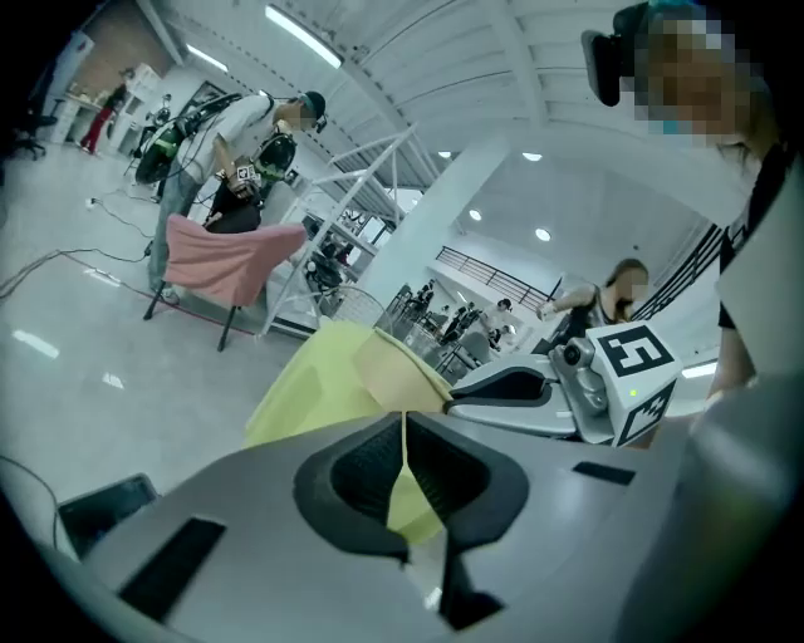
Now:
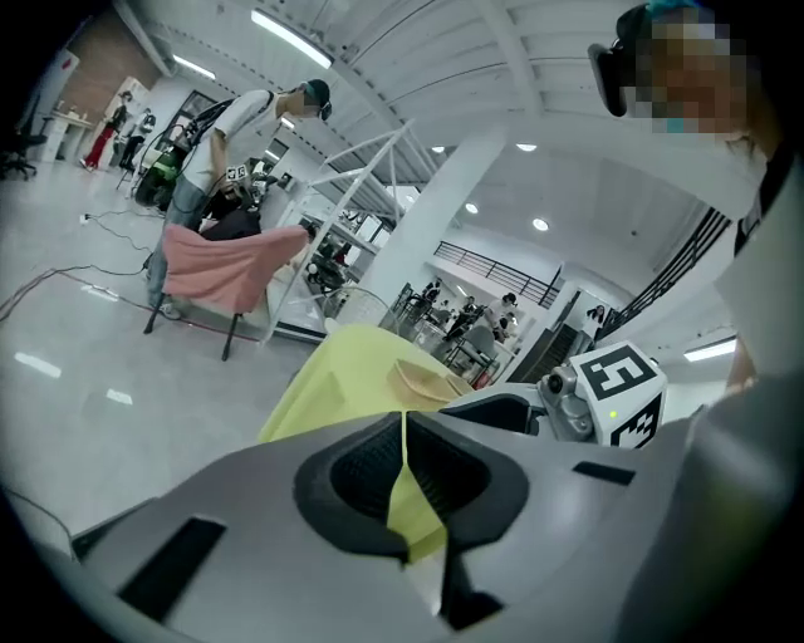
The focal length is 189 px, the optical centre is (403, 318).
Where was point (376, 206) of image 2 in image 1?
[377, 208]
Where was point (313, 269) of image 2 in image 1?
[312, 267]
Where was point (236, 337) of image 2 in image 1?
[233, 329]
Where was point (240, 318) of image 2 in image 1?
[238, 311]
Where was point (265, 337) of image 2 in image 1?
[262, 331]
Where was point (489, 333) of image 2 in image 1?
[484, 340]
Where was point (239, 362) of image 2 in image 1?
[234, 354]
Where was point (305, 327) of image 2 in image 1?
[302, 323]
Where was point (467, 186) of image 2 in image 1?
[469, 192]
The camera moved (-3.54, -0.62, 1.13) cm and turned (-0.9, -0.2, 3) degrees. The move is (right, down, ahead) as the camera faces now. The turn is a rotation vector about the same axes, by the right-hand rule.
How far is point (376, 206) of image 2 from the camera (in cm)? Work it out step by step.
Match in image 1: (377, 208)
Lens distortion: too large to triangulate
Depth by eye ≈ 175.5 cm
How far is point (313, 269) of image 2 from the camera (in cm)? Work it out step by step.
Match in image 1: (312, 267)
Lens distortion: small
Without the rotation = (312, 267) rotated by (0.9, 0.2, -3) degrees = (310, 269)
Disparity in x = 310 - 313 = -3 px, too small to triangulate
Depth by eye ≈ 128.4 cm
